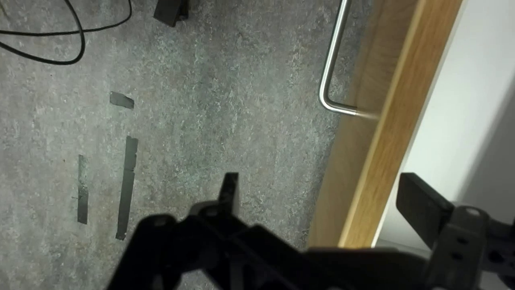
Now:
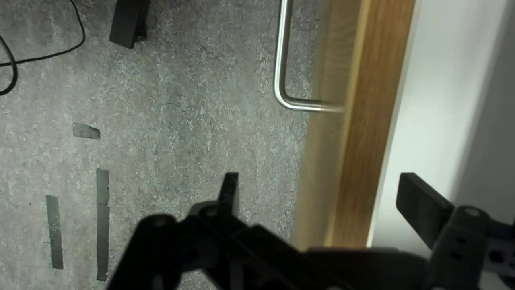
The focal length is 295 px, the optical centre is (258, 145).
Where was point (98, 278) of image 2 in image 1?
[117, 236]
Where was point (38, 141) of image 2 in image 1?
[77, 104]
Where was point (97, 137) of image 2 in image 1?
[131, 106]
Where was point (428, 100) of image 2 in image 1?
[449, 114]
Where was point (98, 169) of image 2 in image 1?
[128, 137]
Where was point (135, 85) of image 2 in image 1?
[171, 62]
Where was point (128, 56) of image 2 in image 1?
[168, 34]
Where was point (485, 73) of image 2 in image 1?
[504, 97]
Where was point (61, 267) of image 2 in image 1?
[85, 222]
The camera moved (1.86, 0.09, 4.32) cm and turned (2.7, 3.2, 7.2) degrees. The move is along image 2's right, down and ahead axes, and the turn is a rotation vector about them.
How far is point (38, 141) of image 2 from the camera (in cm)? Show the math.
In image 1: (77, 104)
Lens distortion: small
With the camera's turn undone = (77, 104) rotated by (-2.7, -3.2, -7.2) degrees = (51, 142)
Parallax in x = 51 - 38 = 13 px
Pixels from centre = 51 - 258 = -207 px
Depth = (focal length * move right - pixels from centre * move ahead) / parallax = (295 * 1.86 - (-207) * 4.32) / 13 = (548.7 - (-894.24)) / 13 = 1442.94 / 13 = 111.0 cm
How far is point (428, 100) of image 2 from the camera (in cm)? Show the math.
In image 1: (449, 114)
Lens distortion: small
With the camera's turn undone = (449, 114) rotated by (-2.7, -3.2, -7.2) degrees = (421, 107)
Parallax in x = 421 - 428 = -7 px, too small to triangulate
Depth by eye: about 24.5 cm
